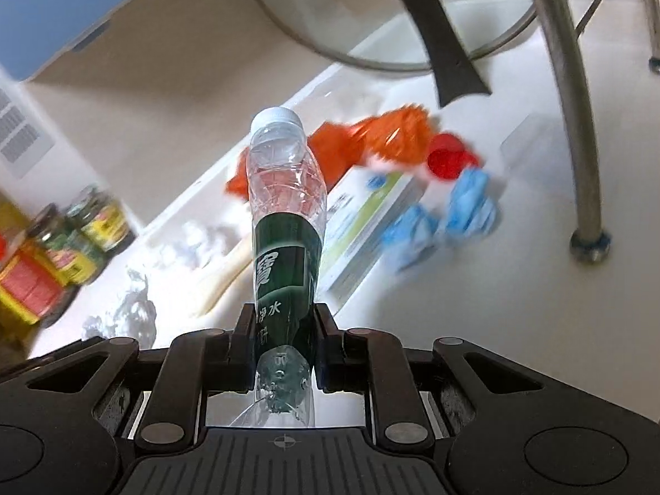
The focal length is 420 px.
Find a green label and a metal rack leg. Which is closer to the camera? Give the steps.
Green label: at (286, 241), depth ≈ 13.1 cm
Metal rack leg: at (589, 244), depth ≈ 19.7 cm
Comparison: 13.1 < 19.7
Closer to the camera: green label
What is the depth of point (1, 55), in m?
0.27
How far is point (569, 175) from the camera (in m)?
0.25
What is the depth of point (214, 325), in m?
0.36
